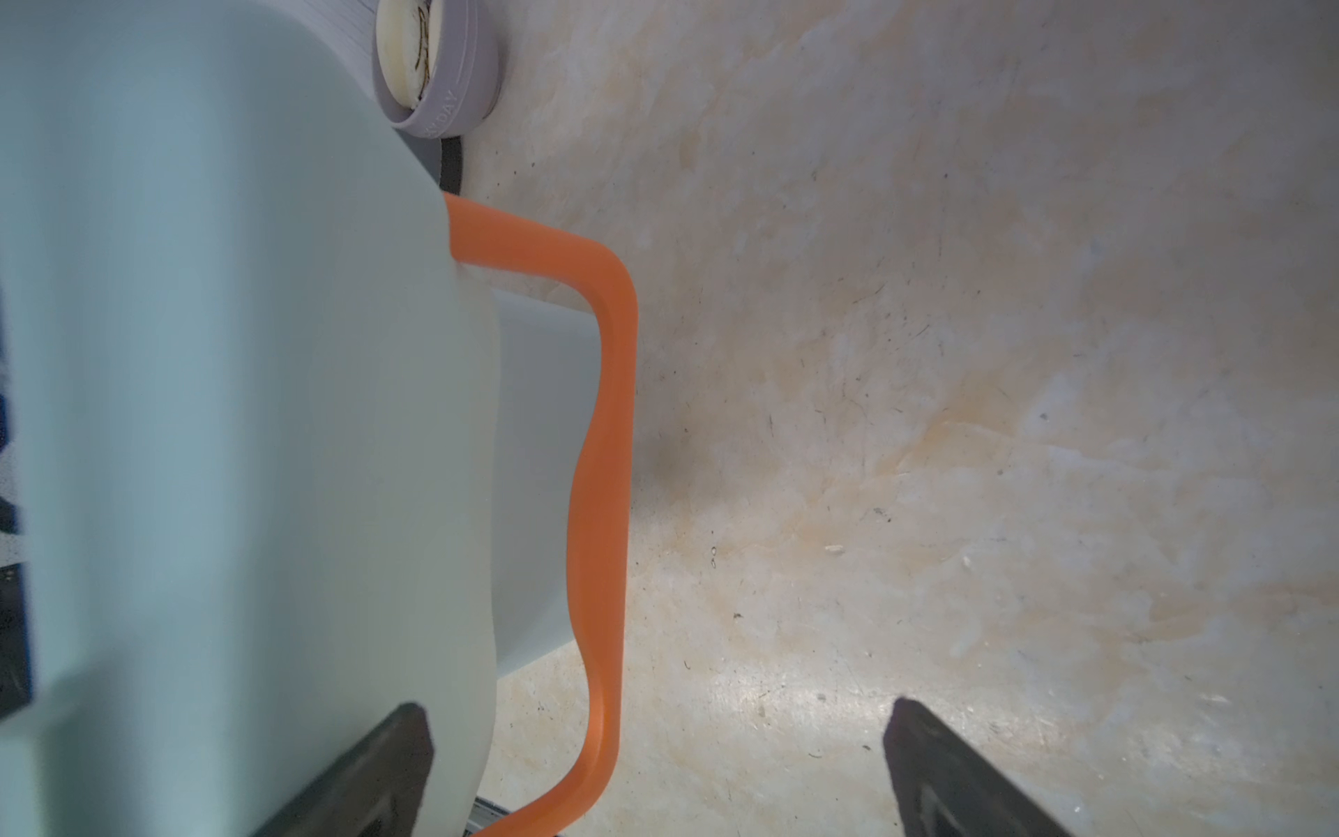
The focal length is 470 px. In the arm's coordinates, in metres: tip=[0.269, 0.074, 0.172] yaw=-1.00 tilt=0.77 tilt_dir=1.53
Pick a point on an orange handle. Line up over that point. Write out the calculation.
Orange handle: pixel (495, 239)
Spot straight below the gripper: (875, 538)
Gap right in the picture ≈ -0.042 m
Gap up in the picture ≈ 0.091 m
Picture right, in the arm's axes = (cos(yaw), sin(yaw)) = (cos(-1.00), sin(-1.00)) = (0.540, -0.841)
Picture up, in the arm's axes = (-sin(yaw), cos(yaw)) = (0.841, 0.540)
Move = gap right * picture right + gap up * picture up = -0.042 * (0.540, -0.841) + 0.091 * (0.841, 0.540) = (0.054, 0.084) m
Target = tip + move = (0.269, 0.074) + (0.054, 0.084) = (0.323, 0.158) m
Length of the move = sqrt(0.054^2 + 0.084^2) = 0.100 m
Lined up before the move (within 0.02 m)? 0.100 >= 0.02, so no
